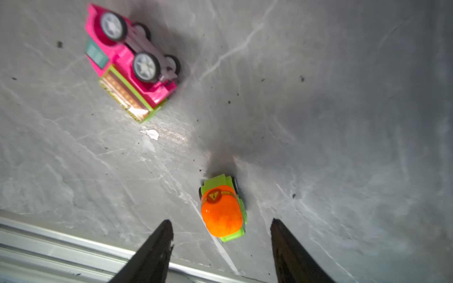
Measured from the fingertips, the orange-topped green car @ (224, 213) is 0.3 inches away.
